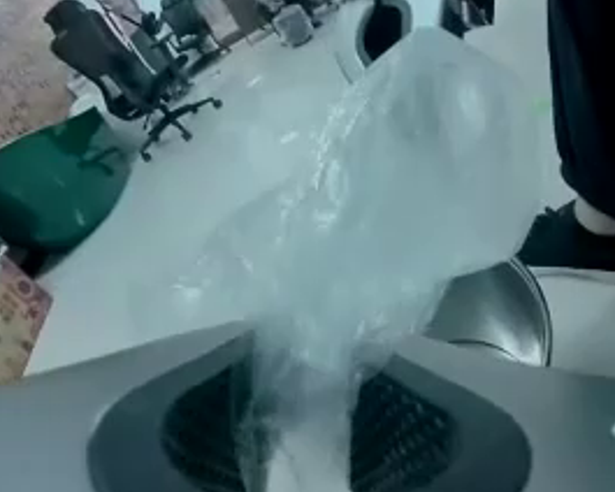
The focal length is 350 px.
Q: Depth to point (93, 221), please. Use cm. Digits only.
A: 179.7
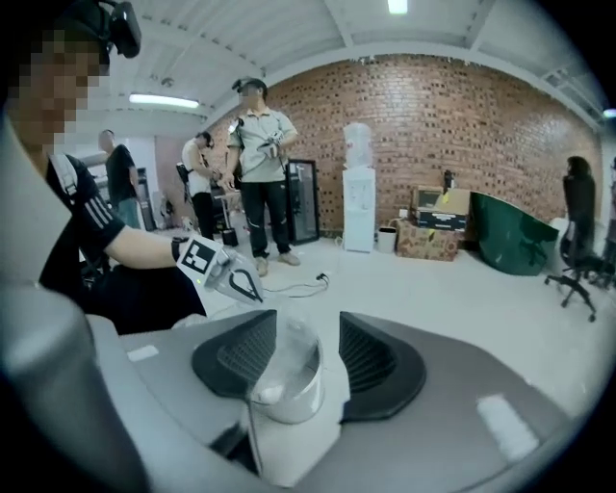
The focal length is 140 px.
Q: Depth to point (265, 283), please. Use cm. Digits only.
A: 111.0
